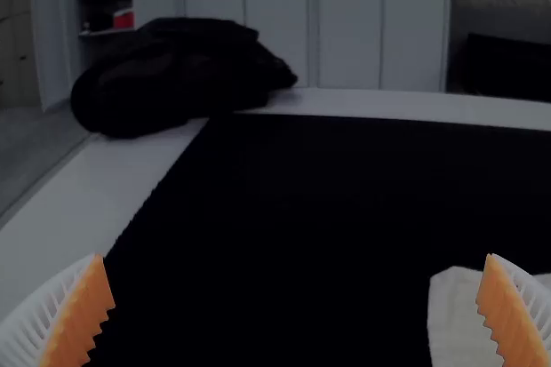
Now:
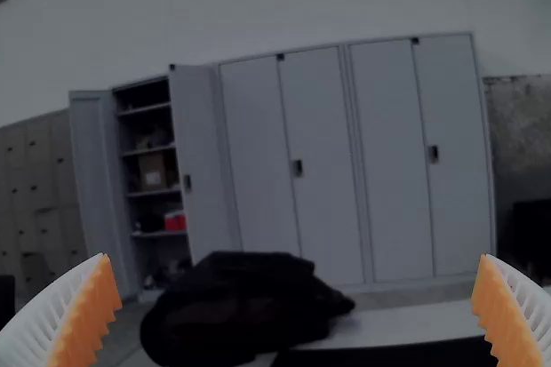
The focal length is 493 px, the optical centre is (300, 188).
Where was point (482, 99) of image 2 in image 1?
out of view
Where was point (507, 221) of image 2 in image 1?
[459, 50]
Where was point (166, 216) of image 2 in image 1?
[115, 14]
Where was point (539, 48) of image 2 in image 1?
out of view
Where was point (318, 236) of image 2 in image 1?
[265, 36]
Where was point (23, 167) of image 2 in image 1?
out of view
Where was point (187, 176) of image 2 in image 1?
out of view
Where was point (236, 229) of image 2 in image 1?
hidden
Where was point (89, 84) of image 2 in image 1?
out of view
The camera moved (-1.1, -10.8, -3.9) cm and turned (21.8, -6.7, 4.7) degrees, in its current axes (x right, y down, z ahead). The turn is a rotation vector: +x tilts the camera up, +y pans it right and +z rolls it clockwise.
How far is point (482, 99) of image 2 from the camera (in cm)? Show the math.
In image 1: out of view, so can't triangulate
Depth ≈ 319.9 cm
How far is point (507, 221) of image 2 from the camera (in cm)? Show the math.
In image 1: (459, 50)
Lens distortion: too large to triangulate
Depth ≈ 364.9 cm
